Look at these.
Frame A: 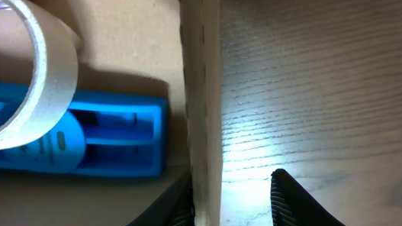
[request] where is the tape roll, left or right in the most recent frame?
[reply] left
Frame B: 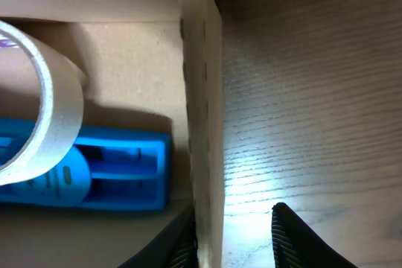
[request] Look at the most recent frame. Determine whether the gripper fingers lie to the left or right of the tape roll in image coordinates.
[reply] right
